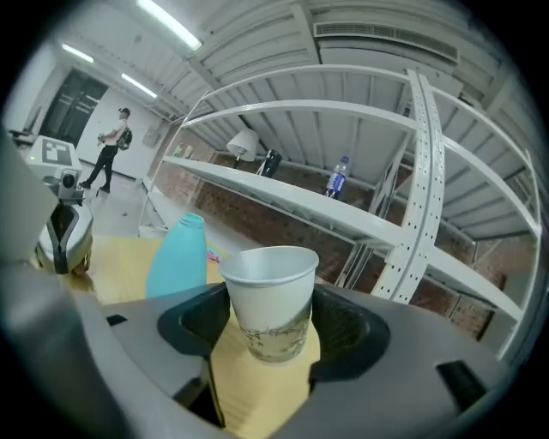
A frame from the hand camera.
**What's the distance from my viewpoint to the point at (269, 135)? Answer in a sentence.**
Measured from the camera, the point at (269, 135) is 82.8 cm away.

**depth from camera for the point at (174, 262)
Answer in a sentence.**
The point at (174, 262) sits 11.2 cm from the camera.

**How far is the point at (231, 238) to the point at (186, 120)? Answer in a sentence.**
The 3D distance between the point at (231, 238) and the point at (186, 120) comes to 142.9 cm.

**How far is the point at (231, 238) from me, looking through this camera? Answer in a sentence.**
From the viewpoint of this photo, the point at (231, 238) is 97.7 cm away.

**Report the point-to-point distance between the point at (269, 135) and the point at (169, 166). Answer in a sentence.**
The 3D distance between the point at (269, 135) and the point at (169, 166) comes to 303.9 cm.

